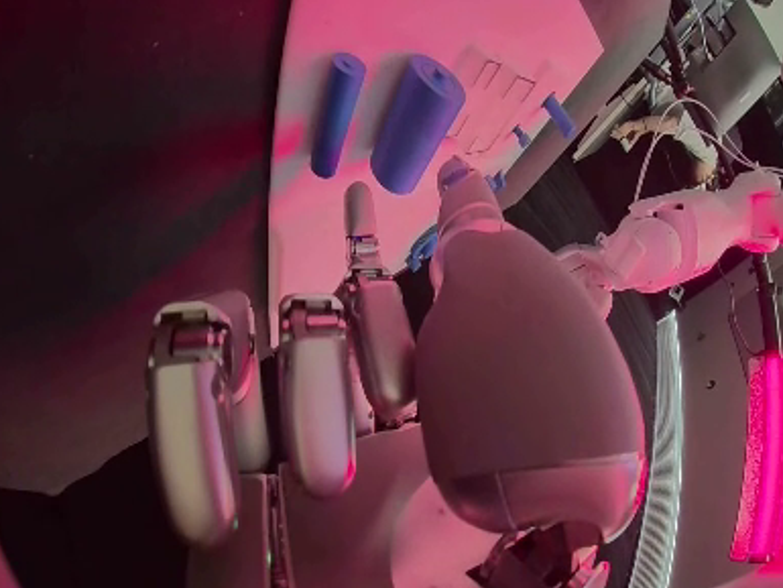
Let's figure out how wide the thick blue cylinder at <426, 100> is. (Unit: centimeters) Somewhere near 3.1 centimeters.
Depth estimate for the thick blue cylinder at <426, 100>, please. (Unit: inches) The depth is 4.6 inches.
